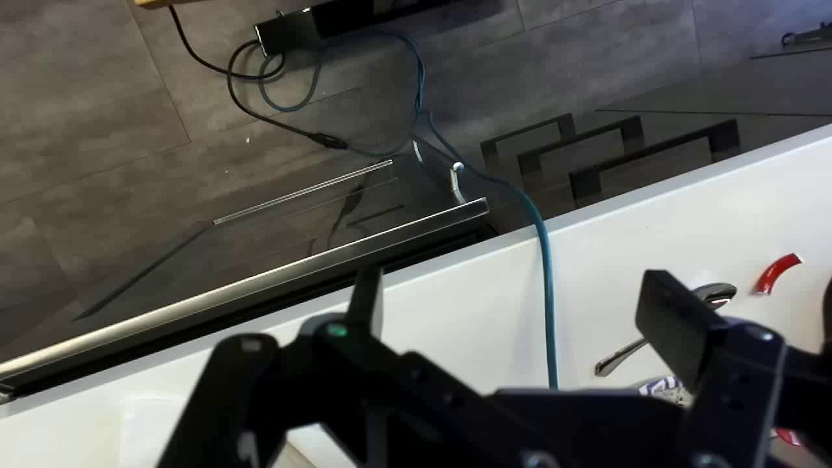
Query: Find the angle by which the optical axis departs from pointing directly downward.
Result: 17°
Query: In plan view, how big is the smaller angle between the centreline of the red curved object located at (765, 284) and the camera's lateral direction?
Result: 50°
